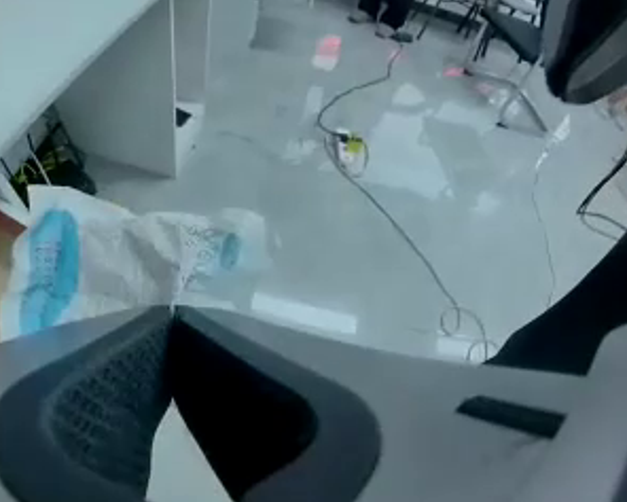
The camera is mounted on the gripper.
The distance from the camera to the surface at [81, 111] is 875 mm.
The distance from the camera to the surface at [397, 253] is 1354 mm.
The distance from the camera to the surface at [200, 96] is 1222 mm.
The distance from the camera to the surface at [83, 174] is 991 mm.
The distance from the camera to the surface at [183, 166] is 1218 mm.
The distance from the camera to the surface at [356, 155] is 1519 mm.
